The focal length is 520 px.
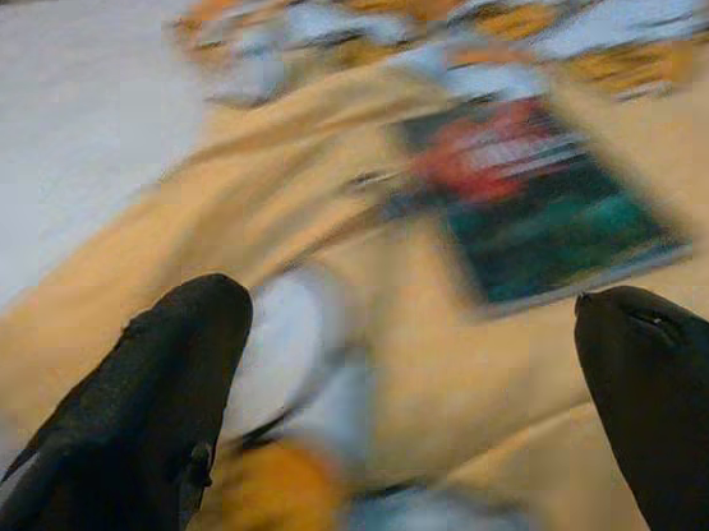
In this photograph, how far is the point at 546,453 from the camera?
28.0cm

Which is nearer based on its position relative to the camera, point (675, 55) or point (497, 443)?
point (497, 443)

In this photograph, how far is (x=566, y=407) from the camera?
0.922 feet

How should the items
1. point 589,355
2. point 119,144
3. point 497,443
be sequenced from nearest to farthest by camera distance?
point 589,355 < point 497,443 < point 119,144

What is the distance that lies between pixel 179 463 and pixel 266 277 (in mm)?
257

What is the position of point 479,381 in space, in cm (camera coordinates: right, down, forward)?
(7.1, 6.6, 29.0)

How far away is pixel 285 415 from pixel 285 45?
362 mm

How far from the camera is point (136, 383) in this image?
0.065 m

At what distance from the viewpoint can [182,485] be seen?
71 mm

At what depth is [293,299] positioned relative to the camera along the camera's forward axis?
1.023ft

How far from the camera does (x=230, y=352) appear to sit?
0.309 ft

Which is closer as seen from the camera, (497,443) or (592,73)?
(497,443)

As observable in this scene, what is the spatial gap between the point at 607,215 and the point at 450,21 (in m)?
0.442

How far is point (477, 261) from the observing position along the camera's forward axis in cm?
33.2

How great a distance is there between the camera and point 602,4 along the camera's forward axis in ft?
2.191

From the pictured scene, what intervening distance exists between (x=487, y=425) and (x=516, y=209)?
15.4cm

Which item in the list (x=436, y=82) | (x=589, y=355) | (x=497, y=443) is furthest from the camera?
(x=436, y=82)

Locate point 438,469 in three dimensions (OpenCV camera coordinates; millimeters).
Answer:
(47, 115, 288)

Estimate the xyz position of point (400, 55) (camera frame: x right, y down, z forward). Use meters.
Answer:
(0.044, -0.202, 0.495)

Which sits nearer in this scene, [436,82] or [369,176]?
[369,176]

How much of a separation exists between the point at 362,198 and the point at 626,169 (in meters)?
0.201

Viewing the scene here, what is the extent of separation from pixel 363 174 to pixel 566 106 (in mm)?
217

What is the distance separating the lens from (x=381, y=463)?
287 mm
